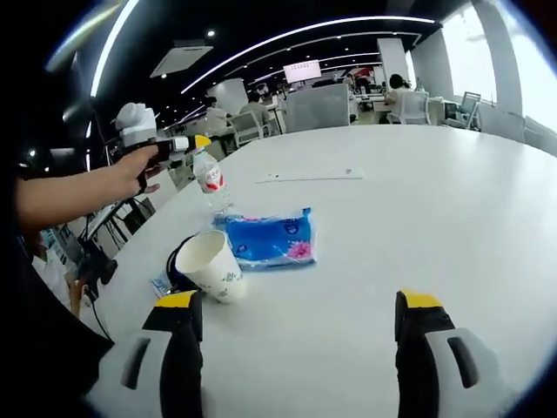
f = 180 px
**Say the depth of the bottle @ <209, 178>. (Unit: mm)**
The camera is 356 millimetres from the bottle @ <209, 178>.

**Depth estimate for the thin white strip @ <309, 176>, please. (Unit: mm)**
478 millimetres, roughly.

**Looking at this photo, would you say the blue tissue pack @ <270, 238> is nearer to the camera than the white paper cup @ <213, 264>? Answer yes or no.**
No.

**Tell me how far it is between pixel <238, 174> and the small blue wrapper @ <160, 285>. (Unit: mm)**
approx 472 millimetres

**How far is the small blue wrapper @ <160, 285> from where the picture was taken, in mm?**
Maybe 270 millimetres.

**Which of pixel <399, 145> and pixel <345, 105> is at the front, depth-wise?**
Pixel <399, 145> is closest.

